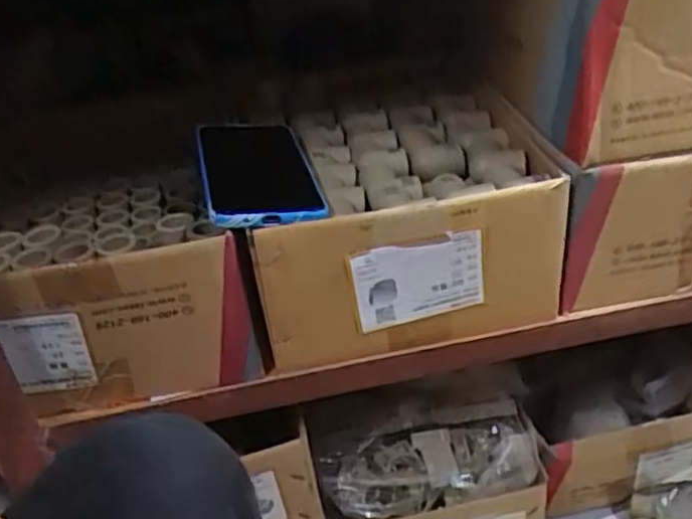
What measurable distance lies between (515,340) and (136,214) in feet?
1.03

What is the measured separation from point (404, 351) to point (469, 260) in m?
0.08

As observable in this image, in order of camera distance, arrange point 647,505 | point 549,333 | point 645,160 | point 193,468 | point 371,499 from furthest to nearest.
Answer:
point 647,505
point 371,499
point 549,333
point 645,160
point 193,468

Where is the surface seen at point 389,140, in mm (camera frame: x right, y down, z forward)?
(34, -93, 557)

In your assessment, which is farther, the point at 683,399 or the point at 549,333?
the point at 683,399

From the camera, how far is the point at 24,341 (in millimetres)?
447

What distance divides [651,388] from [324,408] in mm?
374

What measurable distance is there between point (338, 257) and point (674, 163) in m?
0.23

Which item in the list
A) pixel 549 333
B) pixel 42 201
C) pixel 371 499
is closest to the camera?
pixel 549 333

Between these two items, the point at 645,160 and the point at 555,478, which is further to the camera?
the point at 555,478

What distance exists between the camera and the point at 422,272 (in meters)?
0.48

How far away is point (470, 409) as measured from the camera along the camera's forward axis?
2.289 ft

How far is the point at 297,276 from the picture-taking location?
464mm

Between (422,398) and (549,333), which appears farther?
(422,398)

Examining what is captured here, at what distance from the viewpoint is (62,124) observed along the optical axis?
2.246ft

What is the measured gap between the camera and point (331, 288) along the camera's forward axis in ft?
1.55

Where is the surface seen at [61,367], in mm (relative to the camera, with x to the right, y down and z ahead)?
(-186, 71, 463)

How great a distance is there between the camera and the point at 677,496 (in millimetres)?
779

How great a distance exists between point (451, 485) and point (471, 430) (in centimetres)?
7.0

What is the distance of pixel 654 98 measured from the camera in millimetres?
445

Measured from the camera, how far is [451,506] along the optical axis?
2.181ft

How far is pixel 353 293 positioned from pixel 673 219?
0.767ft

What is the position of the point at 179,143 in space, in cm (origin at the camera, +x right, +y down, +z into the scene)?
(-14.6, -10.2, 62.1)
